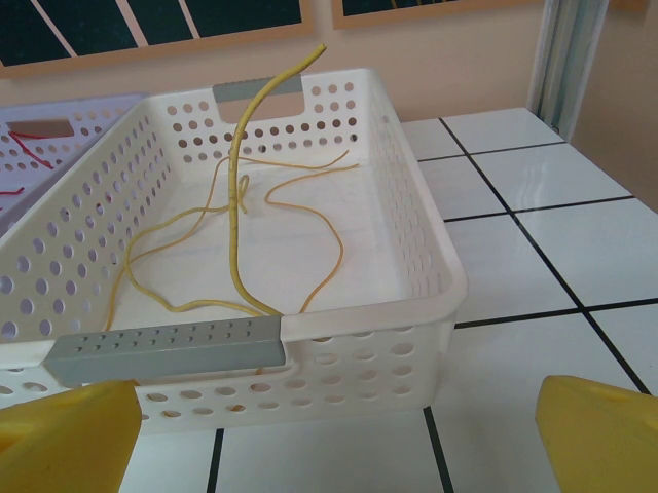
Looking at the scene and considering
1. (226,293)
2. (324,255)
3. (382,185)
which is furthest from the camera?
(382,185)

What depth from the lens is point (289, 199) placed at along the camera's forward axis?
1.141 feet

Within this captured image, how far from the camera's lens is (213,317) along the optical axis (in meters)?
0.249

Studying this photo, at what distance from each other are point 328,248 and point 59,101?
314 millimetres

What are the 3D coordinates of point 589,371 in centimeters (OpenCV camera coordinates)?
(12.7, 5.9, 19.6)

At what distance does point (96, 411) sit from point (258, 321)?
0.060 metres

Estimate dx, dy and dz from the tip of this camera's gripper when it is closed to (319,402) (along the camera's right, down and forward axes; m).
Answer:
(-0.006, 0.032, 0.084)

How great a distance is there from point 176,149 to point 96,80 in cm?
13.7

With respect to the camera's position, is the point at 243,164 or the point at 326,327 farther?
the point at 243,164

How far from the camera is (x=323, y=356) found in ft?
0.483

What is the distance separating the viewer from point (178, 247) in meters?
0.312

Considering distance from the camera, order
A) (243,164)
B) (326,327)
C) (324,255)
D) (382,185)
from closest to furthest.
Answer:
1. (326,327)
2. (324,255)
3. (382,185)
4. (243,164)

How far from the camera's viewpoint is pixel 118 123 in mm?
313

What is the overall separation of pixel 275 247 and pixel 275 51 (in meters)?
0.240

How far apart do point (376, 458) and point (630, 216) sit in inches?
9.82

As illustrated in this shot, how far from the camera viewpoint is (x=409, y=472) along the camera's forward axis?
0.170 meters

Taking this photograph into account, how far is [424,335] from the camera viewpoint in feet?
0.477

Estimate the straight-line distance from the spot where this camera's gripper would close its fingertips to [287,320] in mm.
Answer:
44

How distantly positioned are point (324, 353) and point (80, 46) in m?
0.435

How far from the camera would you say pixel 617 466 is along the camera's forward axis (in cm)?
6.9

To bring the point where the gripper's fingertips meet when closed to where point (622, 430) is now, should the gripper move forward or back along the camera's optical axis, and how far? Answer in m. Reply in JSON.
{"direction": "back", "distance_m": 0.026}

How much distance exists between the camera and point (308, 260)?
0.926ft

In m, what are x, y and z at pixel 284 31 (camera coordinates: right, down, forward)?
(-0.045, -0.224, 0.411)

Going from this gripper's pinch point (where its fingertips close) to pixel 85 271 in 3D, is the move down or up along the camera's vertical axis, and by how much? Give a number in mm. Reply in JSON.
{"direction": "up", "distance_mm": 21}

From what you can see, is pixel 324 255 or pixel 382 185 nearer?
pixel 324 255

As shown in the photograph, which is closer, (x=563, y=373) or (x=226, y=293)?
(x=563, y=373)

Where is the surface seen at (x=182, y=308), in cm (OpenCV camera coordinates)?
(-9.2, 3.7, 25.6)
